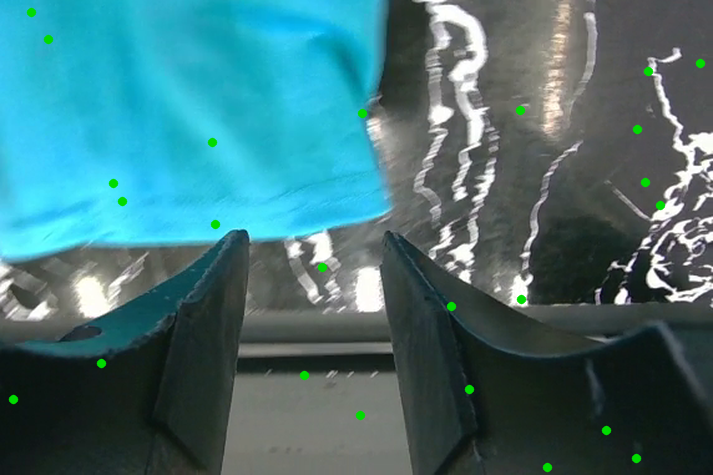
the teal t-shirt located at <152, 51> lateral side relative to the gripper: Left
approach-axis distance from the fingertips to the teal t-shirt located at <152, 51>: 6.1 cm
